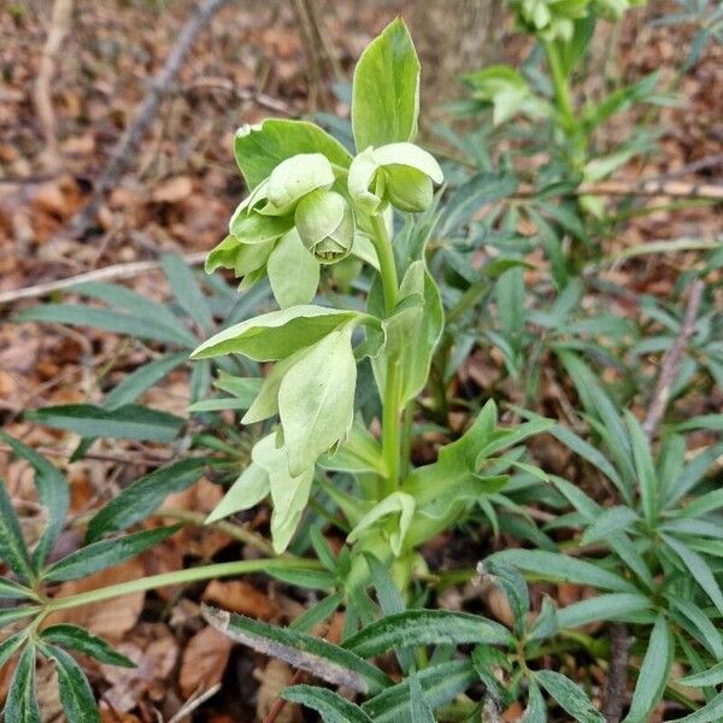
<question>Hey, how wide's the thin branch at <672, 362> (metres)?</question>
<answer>Roughly 0.011 metres.</answer>
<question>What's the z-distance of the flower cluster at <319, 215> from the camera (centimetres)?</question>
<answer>The camera is 44.6 centimetres from the flower cluster at <319, 215>.</answer>
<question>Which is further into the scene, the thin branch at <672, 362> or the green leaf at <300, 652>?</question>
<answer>The thin branch is further.</answer>
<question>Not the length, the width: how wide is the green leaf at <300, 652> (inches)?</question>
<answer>Probably around 0.6 inches.</answer>
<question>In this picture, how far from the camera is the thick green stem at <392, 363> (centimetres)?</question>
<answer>Looks like 53.4 centimetres.</answer>
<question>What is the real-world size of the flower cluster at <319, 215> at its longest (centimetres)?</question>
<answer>About 10.0 centimetres, I think.</answer>
